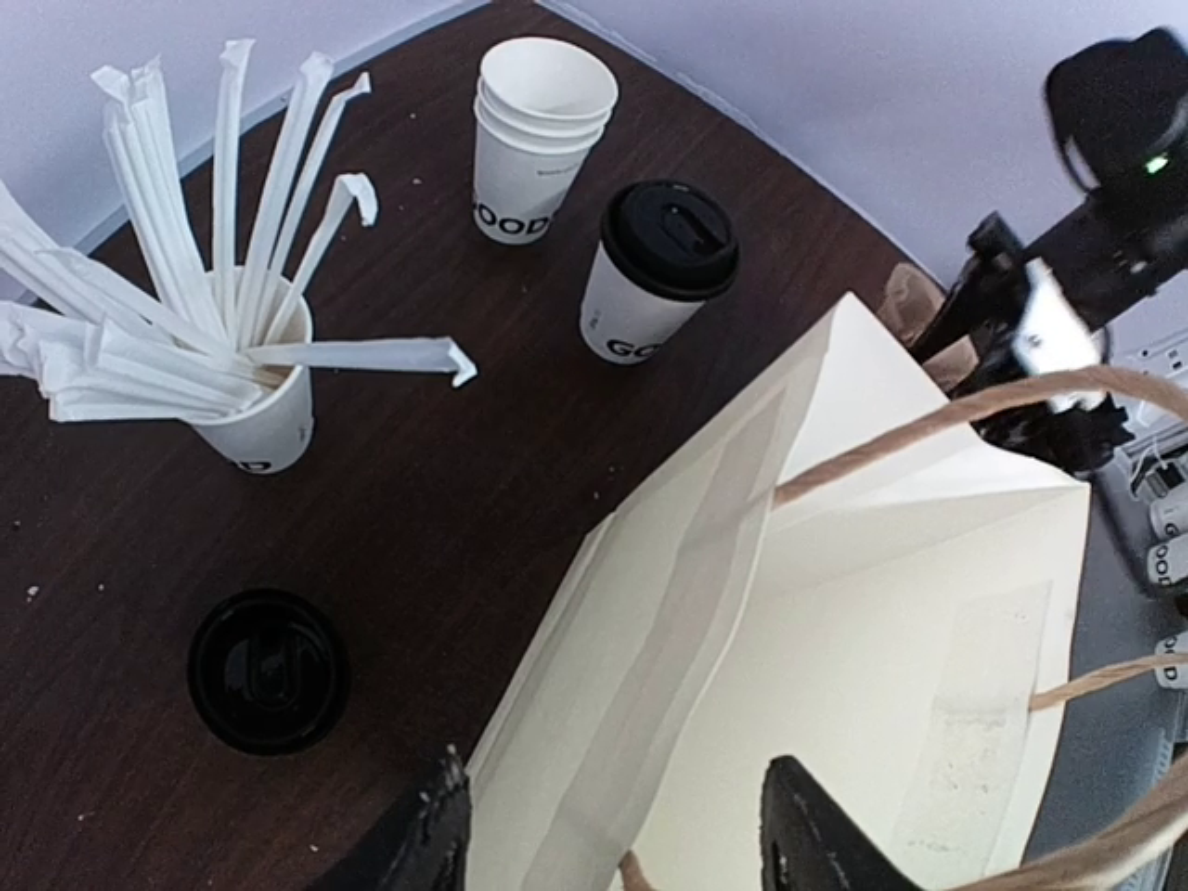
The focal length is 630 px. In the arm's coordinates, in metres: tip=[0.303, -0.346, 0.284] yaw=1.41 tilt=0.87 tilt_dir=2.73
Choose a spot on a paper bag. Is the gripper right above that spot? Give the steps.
Paper bag: pixel (867, 630)
Spot straight below the gripper: (486, 735)
Gap right in the picture ~ 0.117 m
Gap up in the picture ~ 0.039 m
Picture right, in the arm's axes = (cos(yaw), sin(yaw)) = (cos(1.41), sin(1.41)) = (0.160, 0.987)
Picture up, in the arm's axes = (-sin(yaw), cos(yaw)) = (-0.987, 0.160)
Move = gap right * picture right + gap up * picture up = 0.117 * (0.160, 0.987) + 0.039 * (-0.987, 0.160) = (-0.020, 0.122) m
New position = tip + move = (0.303, -0.346) + (-0.020, 0.122) = (0.283, -0.224) m
Length of the move = sqrt((-0.020)**2 + 0.122**2) = 0.124 m
Lined up (within 0.02 m)? 0.124 >= 0.02, so no
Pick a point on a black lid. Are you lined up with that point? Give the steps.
Black lid: pixel (270, 669)
Spot straight below the gripper: (486, 735)
Gap right in the picture ~ -0.124 m
Gap up in the picture ~ 0.026 m
Picture right, in the arm's axes = (cos(yaw), sin(yaw)) = (cos(1.41), sin(1.41)) = (0.160, 0.987)
Picture up, in the arm's axes = (-sin(yaw), cos(yaw)) = (-0.987, 0.160)
Move = gap right * picture right + gap up * picture up = -0.124 * (0.160, 0.987) + 0.026 * (-0.987, 0.160) = (-0.046, -0.118) m
New position = tip + move = (0.303, -0.346) + (-0.046, -0.118) = (0.257, -0.464) m
Length of the move = sqrt((-0.046)**2 + (-0.118)**2) = 0.127 m
Lined up (within 0.02 m)? 0.127 >= 0.02, so no
